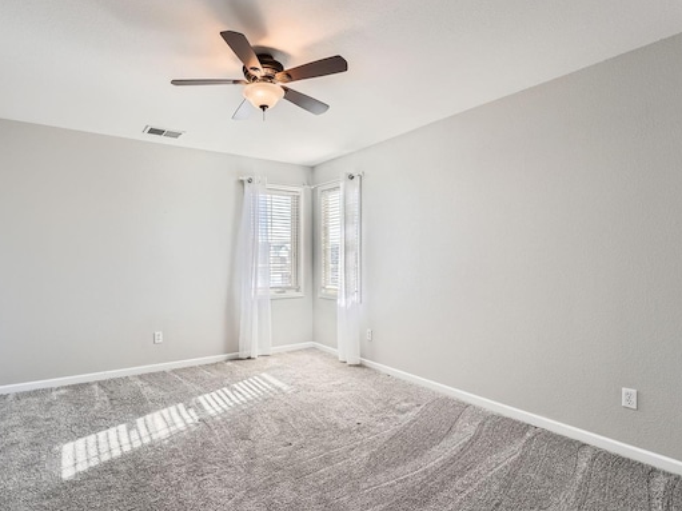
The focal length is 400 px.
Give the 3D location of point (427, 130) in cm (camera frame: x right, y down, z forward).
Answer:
(83, -121, 394)

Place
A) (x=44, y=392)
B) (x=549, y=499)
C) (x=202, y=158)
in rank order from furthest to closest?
(x=202, y=158), (x=44, y=392), (x=549, y=499)

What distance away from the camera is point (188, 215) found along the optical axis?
14.8ft

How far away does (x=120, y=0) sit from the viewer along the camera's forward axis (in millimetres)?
1943

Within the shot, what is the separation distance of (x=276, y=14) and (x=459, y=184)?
2195 mm

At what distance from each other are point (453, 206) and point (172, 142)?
3056 mm

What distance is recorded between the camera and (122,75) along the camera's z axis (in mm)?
2708

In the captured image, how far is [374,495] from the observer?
212 centimetres

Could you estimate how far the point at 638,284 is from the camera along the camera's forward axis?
8.55 ft

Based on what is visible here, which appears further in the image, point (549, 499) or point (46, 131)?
point (46, 131)

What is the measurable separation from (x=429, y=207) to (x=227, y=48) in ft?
7.61

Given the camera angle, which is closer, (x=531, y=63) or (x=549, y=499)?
(x=549, y=499)

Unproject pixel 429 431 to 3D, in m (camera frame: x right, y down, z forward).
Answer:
(0.64, 1.30, 2.94)

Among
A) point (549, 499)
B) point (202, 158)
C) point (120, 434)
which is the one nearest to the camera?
point (549, 499)

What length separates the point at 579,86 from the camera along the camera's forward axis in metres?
2.87

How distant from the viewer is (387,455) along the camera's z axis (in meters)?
2.56

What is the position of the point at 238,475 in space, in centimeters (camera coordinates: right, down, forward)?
(-61, 129, 225)

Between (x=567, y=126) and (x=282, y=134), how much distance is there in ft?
8.18

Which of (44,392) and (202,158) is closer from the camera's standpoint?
(44,392)

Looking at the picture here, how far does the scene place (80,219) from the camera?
12.6 feet

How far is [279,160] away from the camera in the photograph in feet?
17.1

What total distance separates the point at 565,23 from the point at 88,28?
8.69ft

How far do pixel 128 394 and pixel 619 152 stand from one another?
4.32 m
